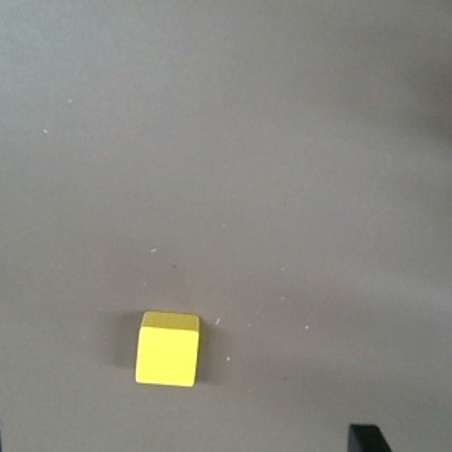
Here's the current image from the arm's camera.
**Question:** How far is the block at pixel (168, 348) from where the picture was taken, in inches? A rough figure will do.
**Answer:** 19

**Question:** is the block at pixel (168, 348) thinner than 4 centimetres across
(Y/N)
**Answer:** N

